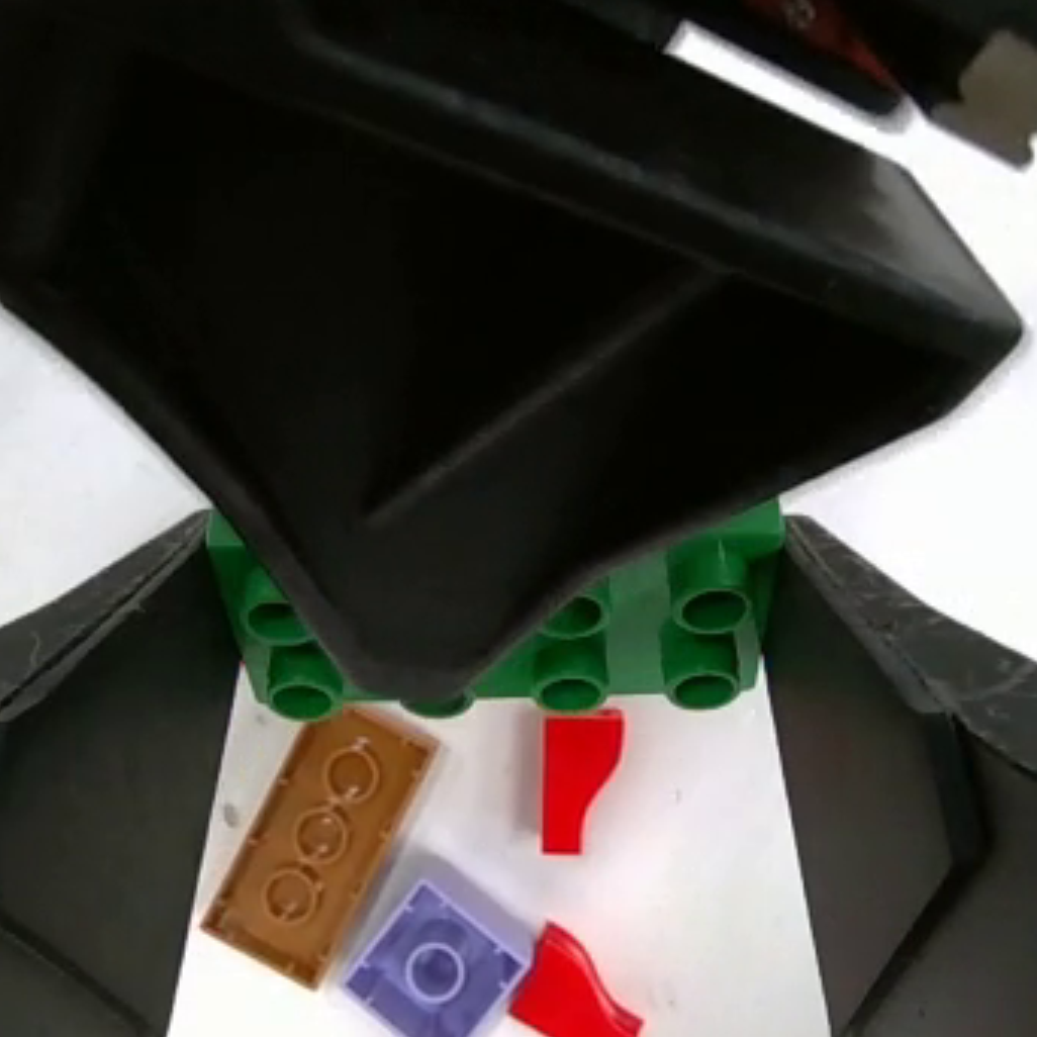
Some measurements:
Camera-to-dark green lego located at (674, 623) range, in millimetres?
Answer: about 136 mm
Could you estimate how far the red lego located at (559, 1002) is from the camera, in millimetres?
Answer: about 272 mm
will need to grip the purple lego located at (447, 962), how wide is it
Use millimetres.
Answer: about 32 mm
